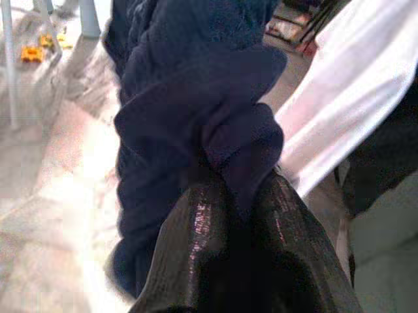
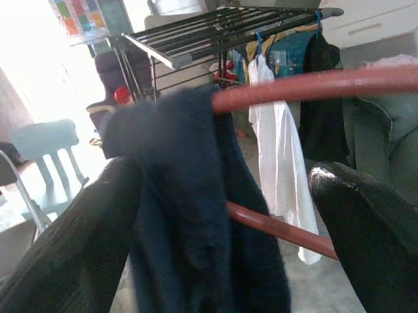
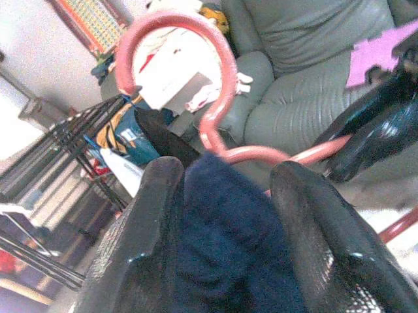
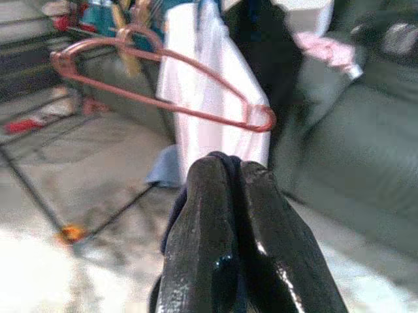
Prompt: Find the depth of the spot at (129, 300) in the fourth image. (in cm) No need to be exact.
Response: ~78 centimetres

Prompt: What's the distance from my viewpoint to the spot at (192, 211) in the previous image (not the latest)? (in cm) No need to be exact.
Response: ~11 centimetres

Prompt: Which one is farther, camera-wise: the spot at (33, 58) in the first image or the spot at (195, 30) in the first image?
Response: the spot at (33, 58) in the first image

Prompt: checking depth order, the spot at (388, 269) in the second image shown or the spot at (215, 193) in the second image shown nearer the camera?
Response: the spot at (388, 269) in the second image shown

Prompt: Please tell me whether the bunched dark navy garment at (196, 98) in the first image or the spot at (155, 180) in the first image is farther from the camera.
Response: the spot at (155, 180) in the first image

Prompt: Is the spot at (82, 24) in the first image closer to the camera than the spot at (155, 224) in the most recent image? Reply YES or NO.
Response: NO

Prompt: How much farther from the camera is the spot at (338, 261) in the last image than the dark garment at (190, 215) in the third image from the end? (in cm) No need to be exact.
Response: 79 centimetres

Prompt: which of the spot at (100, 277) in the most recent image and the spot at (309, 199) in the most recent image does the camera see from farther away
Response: the spot at (309, 199) in the most recent image

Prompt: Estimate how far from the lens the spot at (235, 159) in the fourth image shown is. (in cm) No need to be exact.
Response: ~9 centimetres

